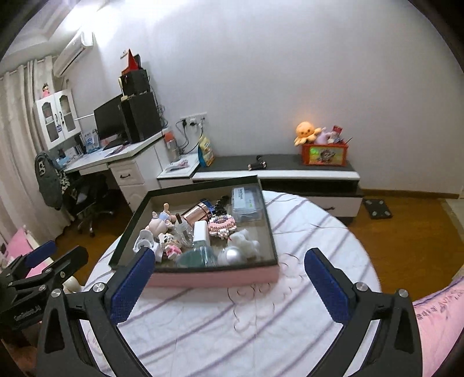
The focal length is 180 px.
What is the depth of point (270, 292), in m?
0.236
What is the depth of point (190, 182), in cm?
128.1
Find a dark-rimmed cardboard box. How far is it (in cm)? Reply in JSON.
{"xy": [261, 270], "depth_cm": 22.7}
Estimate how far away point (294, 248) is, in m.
0.288
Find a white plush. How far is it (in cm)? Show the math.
Position in the image: (240, 240)
Edge pixels: (231, 234), (259, 251)
Size in the image = sqrt((259 - 231)^2 + (251 - 234)^2) = 33 px
Real size ≈ 5.2 cm
Distance from the camera = focal length * real size / size in the image = 180 * 5.2 / 33 = 28.4 cm
